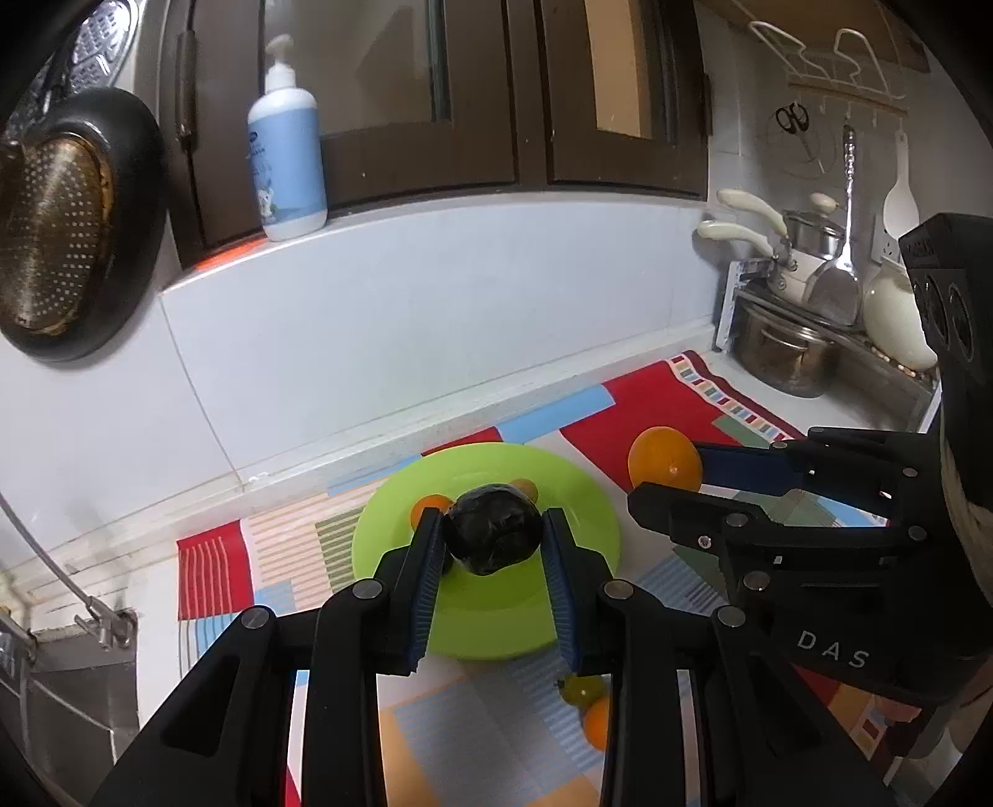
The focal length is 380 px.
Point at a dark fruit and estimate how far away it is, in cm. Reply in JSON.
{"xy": [494, 525], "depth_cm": 10.4}
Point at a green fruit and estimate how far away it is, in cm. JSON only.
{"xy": [577, 690], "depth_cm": 18.8}
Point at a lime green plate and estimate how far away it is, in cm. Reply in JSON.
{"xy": [498, 614], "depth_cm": 25.2}
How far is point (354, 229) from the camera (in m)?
0.266
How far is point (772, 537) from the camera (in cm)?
7.9
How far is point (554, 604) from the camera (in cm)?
8.9
